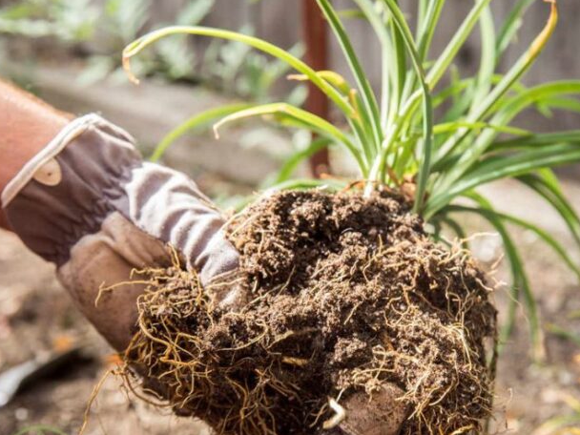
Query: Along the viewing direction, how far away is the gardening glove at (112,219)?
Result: Approximately 0.750 m.
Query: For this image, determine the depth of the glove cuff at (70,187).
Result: Approximately 0.749 m.
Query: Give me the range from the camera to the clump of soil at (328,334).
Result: Approximately 0.702 m.
